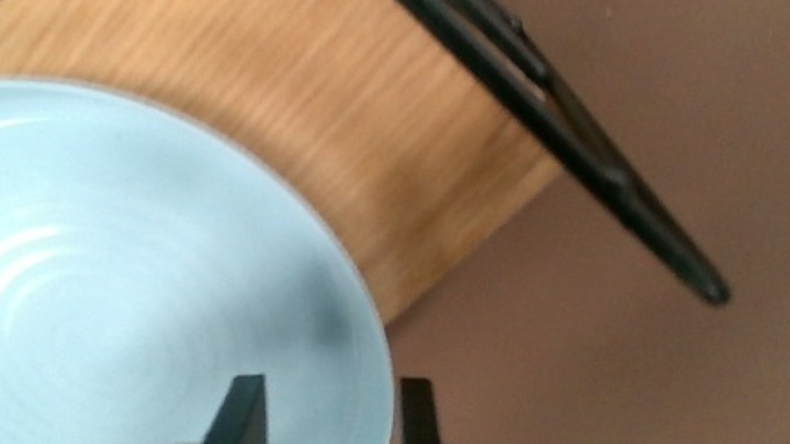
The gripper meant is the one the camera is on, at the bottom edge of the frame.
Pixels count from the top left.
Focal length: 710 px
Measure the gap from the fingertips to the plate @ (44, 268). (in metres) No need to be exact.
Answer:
0.10 m
